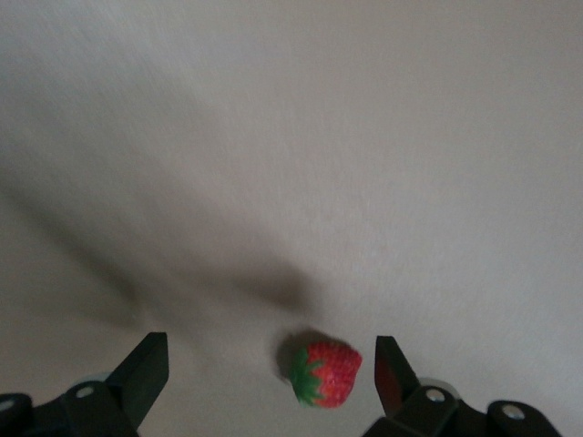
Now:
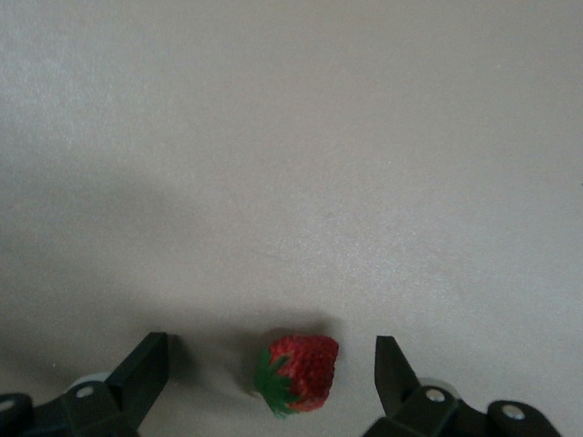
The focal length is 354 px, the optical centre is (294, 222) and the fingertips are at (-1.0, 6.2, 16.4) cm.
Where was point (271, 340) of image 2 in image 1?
[308, 341]
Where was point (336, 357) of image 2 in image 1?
[361, 370]
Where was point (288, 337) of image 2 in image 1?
[323, 344]
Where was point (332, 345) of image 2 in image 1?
[360, 360]
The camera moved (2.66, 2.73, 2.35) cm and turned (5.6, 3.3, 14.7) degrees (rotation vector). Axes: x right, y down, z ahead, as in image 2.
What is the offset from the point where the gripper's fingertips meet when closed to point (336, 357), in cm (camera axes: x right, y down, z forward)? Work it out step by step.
Match in image 1: (361, 370)
Lens distortion: small
With the camera's turn undone = (361, 370) rotated by (-5.6, -3.3, -14.7) degrees = (384, 390)
Disparity in x = 384 - 336 = 48 px
Pixels from centre = 384 - 294 = 90 px
Depth = (focal length * move right - pixels from centre * move ahead) / disparity = (354 * 2.66 - 90 * 2.35) / 48 = (941.64 - 211.5) / 48 = 730.14 / 48 = 15.2 cm
Right of the camera = (x - centre x) * depth / focal length = (336 - 294) * 15.2 / 354 = 1.8 cm
Down from the camera = (y - centre y) * depth / focal length = (357 - 222) * 15.2 / 354 = 5.8 cm
From the fingertips = (right, down, depth) - fingertips = (1.8, 5.8, 15.2) - (-1.0, 6.2, 16.4) = (2.8, -0.4, -1.2) cm
Between the fingers? maybe
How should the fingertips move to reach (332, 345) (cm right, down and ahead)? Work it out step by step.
Match in image 1: (360, 360)
Lens distortion: small
With the camera's turn undone = (360, 360) rotated by (-5.6, -3.3, -14.7) degrees = (380, 379)
Disparity in x = 380 - 332 = 48 px
Pixels from centre = 380 - 294 = 86 px
Depth = (focal length * move right - pixels from centre * move ahead) / disparity = (354 * 2.66 - 86 * 2.35) / 48 = (941.64 - 202.1) / 48 = 739.54 / 48 = 15.4 cm
Right of the camera = (x - centre x) * depth / focal length = (332 - 294) * 15.4 / 354 = 1.7 cm
Down from the camera = (y - centre y) * depth / focal length = (345 - 222) * 15.4 / 354 = 5.4 cm
From the fingertips = (right, down, depth) - fingertips = (1.7, 5.4, 15.4) - (-1.0, 6.2, 16.4) = (2.7, -0.8, -1.0) cm
Between the fingers? maybe
